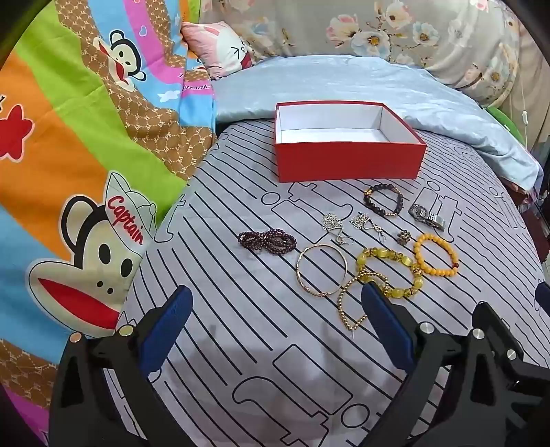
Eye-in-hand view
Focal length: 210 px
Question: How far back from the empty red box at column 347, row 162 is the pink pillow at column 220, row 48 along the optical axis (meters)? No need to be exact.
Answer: 0.40 m

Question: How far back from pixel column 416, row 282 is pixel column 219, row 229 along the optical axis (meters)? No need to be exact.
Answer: 0.08 m

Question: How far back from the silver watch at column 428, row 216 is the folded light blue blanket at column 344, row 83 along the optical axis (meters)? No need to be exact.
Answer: 0.32 m

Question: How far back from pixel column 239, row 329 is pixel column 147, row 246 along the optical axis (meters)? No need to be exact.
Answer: 0.09 m

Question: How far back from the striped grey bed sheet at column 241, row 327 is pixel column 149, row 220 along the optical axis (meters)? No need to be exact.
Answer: 0.10 m

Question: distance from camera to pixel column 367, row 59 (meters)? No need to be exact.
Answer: 0.79 m

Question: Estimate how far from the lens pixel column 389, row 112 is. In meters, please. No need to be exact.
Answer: 0.34 m

